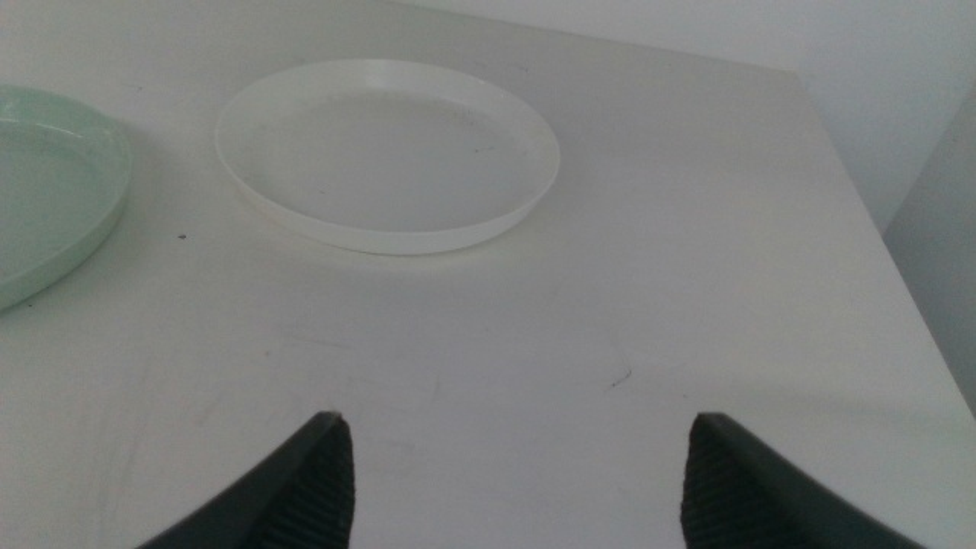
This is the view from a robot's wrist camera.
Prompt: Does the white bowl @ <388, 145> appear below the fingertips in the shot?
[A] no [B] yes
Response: A

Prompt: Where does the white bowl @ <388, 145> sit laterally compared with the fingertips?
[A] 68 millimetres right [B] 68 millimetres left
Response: B

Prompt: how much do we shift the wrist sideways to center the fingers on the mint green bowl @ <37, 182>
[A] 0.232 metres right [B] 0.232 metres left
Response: B

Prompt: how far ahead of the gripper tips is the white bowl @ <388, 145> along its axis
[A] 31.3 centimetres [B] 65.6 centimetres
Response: A

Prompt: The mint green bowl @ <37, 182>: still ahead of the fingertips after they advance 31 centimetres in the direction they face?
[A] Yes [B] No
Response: B

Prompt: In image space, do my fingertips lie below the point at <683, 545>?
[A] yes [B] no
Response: B

